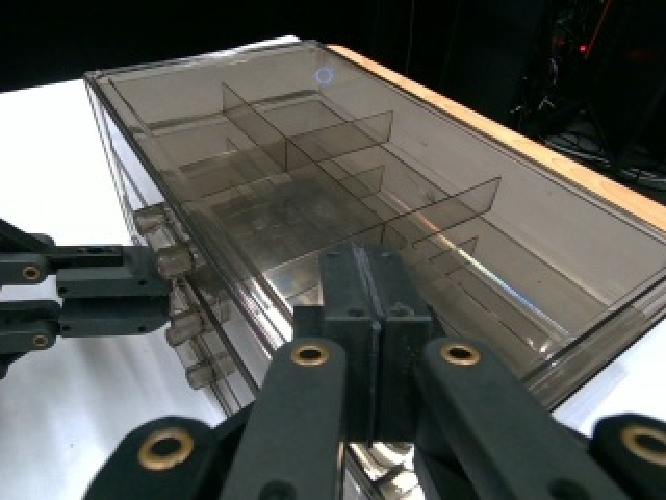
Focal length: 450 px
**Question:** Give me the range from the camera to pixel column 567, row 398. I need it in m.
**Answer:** Looking through the camera, pixel column 567, row 398 is about 0.094 metres away.

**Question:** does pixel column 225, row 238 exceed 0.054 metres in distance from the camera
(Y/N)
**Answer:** Y

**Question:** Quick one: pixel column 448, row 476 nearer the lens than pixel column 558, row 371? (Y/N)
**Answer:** Y

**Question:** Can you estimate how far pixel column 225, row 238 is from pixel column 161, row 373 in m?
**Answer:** A string stretched from pixel column 161, row 373 to pixel column 225, row 238 would measure 0.116 metres.

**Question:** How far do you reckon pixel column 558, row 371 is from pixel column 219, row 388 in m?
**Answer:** The distance from pixel column 558, row 371 to pixel column 219, row 388 is 0.135 metres.

